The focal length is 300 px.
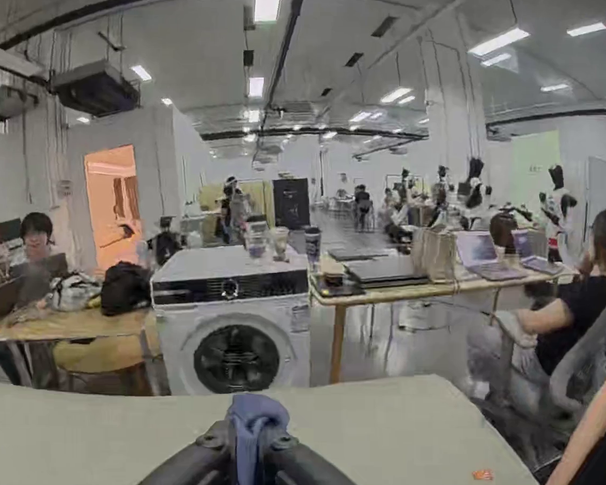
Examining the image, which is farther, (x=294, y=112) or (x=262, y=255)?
(x=294, y=112)

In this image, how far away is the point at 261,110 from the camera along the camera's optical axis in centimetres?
764.1

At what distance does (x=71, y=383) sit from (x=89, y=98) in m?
4.870

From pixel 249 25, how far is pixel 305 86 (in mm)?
2408

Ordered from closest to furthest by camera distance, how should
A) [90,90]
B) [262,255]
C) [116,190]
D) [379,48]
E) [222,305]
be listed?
[222,305]
[262,255]
[90,90]
[116,190]
[379,48]

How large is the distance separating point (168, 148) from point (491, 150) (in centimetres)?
660.3

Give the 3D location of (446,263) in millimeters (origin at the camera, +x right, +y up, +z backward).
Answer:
(601, -70, -1193)

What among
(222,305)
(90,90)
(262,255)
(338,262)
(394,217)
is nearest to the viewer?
(222,305)

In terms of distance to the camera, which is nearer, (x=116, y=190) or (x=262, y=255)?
(x=262, y=255)

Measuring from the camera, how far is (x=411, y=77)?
6.371 m

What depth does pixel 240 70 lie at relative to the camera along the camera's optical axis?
723.4 centimetres

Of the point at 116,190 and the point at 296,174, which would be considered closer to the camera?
the point at 116,190

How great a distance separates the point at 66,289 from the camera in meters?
0.948

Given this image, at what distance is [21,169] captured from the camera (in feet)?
13.115

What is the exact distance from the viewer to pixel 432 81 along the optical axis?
5633mm

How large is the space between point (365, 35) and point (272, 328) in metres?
8.191

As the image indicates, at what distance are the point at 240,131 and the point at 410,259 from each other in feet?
23.598

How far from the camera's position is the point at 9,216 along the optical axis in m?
3.699

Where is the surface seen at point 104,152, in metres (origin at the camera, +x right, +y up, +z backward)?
(-3.853, 1.989, -5.087)

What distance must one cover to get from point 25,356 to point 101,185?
16.962ft

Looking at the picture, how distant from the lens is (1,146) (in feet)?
11.490

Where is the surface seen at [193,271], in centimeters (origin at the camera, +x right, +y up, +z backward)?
(-41.1, -10.3, -108.4)

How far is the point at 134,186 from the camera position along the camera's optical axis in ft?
17.613
